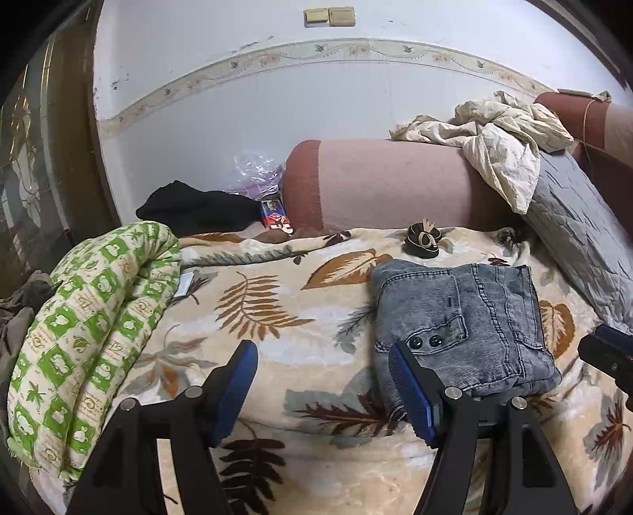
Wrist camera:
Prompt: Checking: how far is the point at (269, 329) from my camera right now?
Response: around 32 centimetres

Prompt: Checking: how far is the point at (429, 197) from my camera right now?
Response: around 52 centimetres

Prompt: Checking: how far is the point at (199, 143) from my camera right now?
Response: around 74 centimetres

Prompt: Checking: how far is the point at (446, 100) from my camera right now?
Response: around 60 centimetres

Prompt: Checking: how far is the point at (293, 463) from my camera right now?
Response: around 17 centimetres

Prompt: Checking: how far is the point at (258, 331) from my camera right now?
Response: around 32 centimetres

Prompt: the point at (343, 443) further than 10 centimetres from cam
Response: yes

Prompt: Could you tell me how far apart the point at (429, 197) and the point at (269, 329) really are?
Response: around 47 centimetres

